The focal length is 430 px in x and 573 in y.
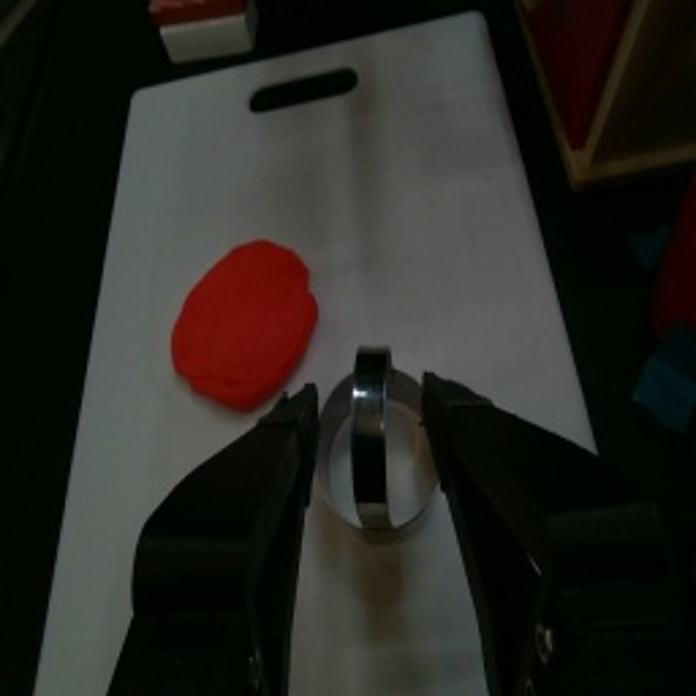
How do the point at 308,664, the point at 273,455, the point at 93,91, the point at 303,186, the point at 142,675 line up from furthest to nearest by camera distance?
the point at 93,91
the point at 303,186
the point at 308,664
the point at 273,455
the point at 142,675

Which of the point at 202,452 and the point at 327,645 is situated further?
the point at 202,452

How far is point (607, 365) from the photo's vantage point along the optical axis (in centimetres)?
20.7

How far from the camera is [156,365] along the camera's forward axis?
0.794 ft

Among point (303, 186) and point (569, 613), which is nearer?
point (569, 613)

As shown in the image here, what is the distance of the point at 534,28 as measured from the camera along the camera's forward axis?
0.275 meters

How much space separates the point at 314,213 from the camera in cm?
26.4

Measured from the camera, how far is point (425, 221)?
0.815 ft

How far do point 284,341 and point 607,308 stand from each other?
16.8 cm

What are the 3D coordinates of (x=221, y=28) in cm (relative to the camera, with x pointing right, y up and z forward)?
(-9.5, 18.4, 32.3)

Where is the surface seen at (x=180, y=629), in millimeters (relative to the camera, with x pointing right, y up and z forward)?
(-27, -34, 69)

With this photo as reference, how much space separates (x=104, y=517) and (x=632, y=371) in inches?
10.57

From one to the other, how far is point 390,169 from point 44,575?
25.1 cm

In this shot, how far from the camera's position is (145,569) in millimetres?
70

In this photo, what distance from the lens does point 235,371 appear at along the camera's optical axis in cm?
22.3

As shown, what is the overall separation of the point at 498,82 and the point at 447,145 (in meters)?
0.053

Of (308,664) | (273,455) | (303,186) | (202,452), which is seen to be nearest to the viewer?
(273,455)

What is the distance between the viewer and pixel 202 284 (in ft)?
0.813

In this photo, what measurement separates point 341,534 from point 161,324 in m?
0.143

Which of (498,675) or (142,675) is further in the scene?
(498,675)

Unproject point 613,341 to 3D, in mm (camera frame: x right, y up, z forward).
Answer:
(134, 3, 211)

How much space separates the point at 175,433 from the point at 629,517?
20.8 cm

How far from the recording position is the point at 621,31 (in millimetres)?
201
